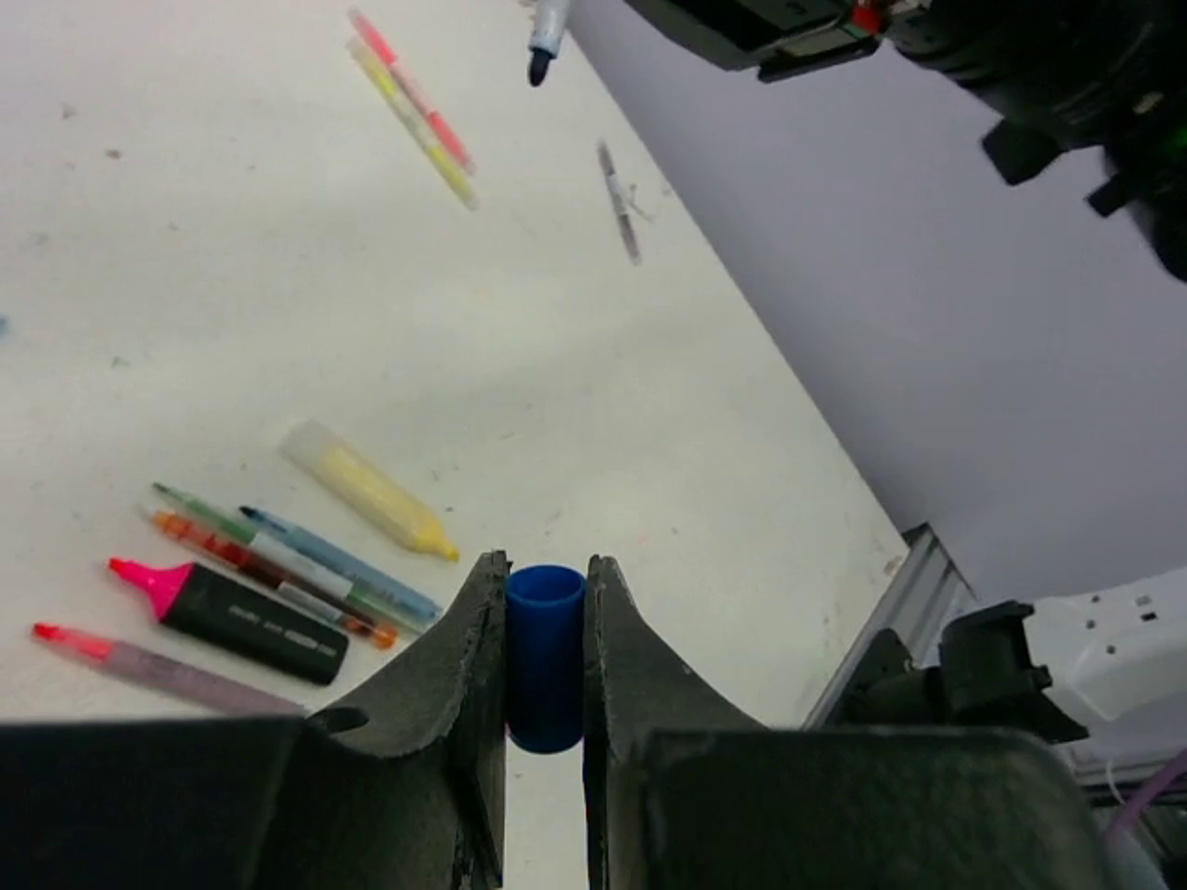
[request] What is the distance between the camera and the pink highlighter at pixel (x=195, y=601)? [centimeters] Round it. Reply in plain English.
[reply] Roughly 28 cm.
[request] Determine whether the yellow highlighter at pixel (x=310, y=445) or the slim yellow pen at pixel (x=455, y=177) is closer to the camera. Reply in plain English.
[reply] The yellow highlighter.
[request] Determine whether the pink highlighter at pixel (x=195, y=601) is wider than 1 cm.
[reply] yes
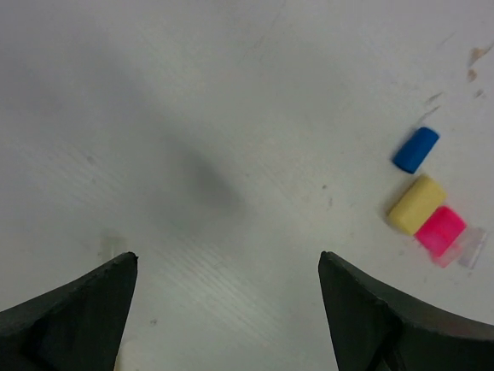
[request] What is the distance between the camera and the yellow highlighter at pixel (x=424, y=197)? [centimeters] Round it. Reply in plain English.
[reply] Roughly 23 cm.
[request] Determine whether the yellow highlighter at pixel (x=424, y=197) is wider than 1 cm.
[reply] yes
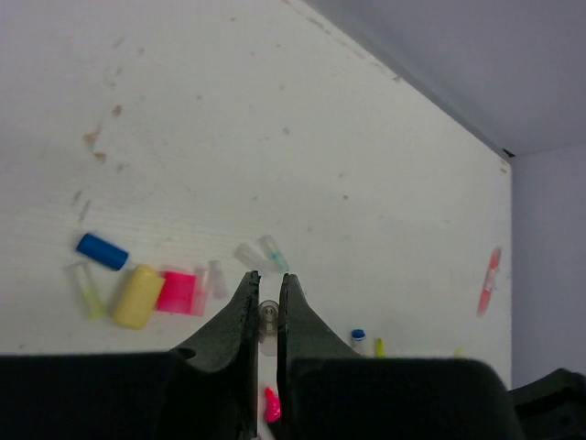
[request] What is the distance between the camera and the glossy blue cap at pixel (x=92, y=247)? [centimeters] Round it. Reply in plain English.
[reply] Roughly 24 cm.
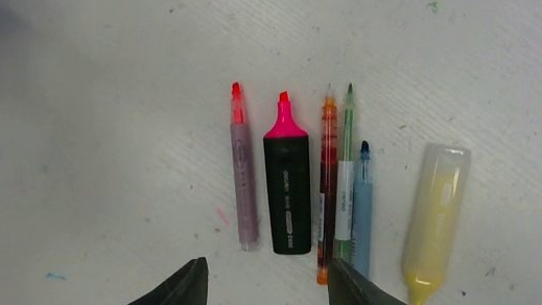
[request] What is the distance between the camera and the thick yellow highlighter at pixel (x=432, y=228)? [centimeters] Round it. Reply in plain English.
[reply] Roughly 24 cm.
